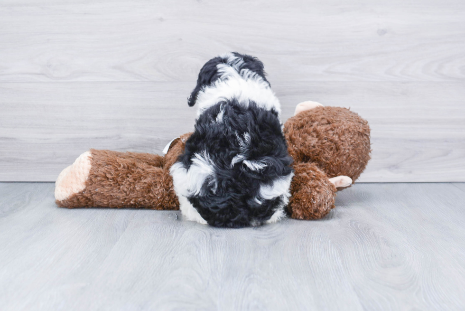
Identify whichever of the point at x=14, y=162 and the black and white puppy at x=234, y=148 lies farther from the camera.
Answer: The point at x=14, y=162
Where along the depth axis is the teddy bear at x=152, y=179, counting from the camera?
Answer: Roughly 82.3 centimeters
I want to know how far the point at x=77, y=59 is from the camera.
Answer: Roughly 95.1 centimeters
